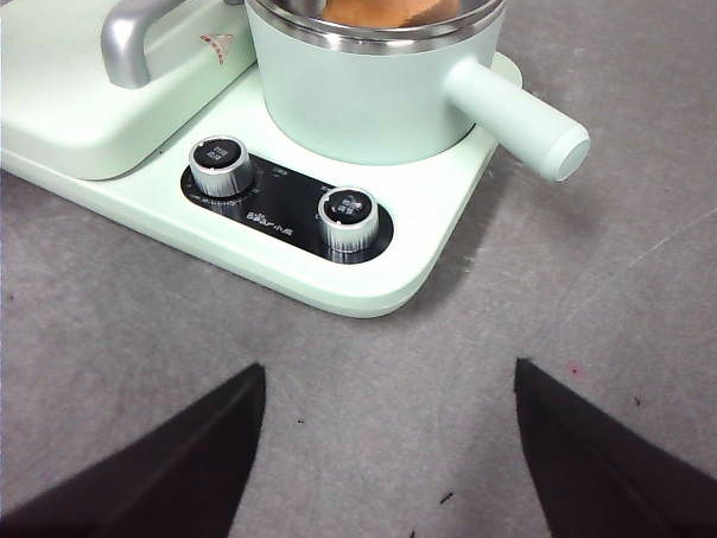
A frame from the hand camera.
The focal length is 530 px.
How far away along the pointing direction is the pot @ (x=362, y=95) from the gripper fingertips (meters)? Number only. 0.206
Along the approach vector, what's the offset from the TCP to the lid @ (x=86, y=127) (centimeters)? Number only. 20.4
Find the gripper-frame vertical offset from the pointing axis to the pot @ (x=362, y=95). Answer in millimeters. up: 45
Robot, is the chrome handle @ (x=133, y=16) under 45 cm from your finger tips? Yes
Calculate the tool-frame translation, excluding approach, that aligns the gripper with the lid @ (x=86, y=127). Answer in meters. left: 0.171, then up: 0.027
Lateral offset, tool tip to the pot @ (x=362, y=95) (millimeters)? left: 15
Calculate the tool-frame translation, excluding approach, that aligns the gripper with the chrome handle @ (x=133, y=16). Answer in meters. left: 0.146, then up: 0.086
